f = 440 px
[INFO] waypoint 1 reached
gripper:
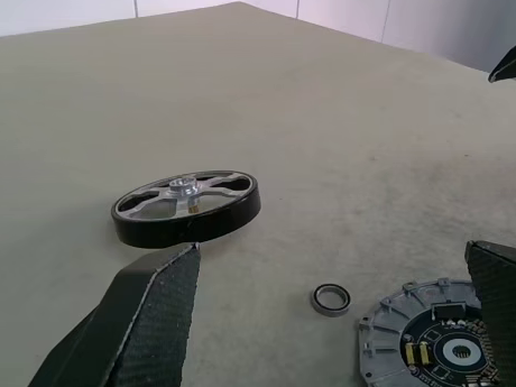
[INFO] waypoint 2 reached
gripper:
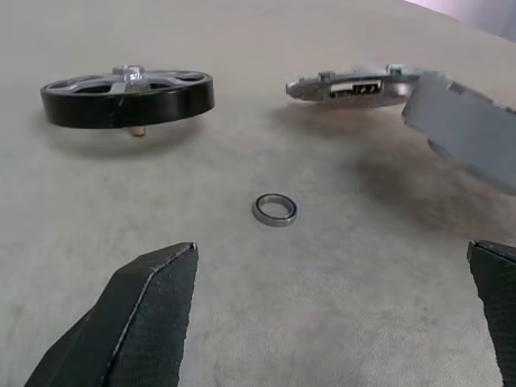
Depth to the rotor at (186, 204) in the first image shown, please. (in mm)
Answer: 223 mm
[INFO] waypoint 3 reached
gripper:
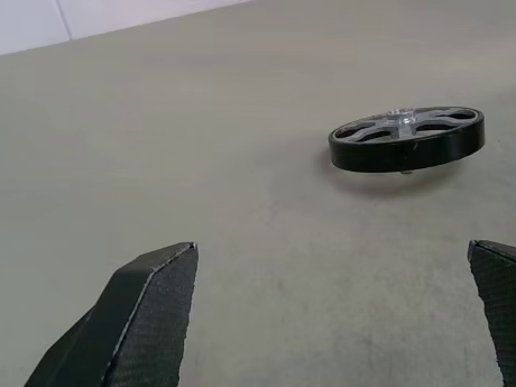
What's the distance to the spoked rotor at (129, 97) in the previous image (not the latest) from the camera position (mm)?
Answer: 186 mm
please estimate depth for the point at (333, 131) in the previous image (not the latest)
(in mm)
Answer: 248 mm
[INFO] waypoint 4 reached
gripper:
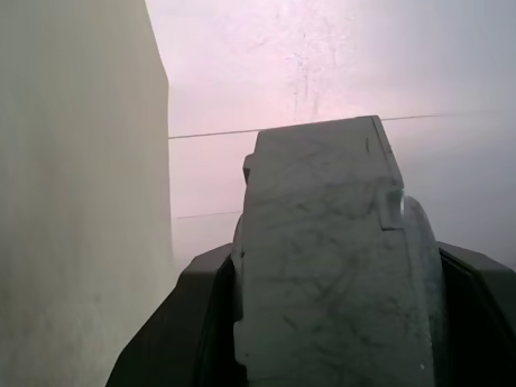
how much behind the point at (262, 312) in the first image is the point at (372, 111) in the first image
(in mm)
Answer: 207 mm
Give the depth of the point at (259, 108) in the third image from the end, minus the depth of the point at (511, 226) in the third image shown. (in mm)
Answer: 74 mm
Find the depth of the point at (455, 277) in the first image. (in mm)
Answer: 209 mm
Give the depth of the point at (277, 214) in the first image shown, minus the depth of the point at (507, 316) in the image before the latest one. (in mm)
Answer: 171 mm
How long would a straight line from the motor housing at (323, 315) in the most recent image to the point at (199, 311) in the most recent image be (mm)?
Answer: 20 mm
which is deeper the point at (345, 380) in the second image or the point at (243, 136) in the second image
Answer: the point at (243, 136) in the second image
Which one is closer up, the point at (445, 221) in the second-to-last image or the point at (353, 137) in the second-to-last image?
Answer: the point at (445, 221) in the second-to-last image
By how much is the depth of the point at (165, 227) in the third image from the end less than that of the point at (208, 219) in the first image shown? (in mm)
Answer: 36 mm
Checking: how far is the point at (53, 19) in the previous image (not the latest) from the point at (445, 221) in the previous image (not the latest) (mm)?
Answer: 571 mm
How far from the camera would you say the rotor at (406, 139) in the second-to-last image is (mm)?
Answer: 202 mm
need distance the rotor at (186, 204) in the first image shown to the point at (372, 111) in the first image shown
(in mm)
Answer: 232 mm
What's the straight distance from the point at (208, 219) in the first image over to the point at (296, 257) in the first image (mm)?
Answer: 50 mm
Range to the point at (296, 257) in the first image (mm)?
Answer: 220 mm
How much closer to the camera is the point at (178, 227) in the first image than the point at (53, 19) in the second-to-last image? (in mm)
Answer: 384 mm
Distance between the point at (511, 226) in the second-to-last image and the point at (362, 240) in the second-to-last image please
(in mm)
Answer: 67 mm
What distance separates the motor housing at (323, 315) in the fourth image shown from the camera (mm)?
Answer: 70 mm
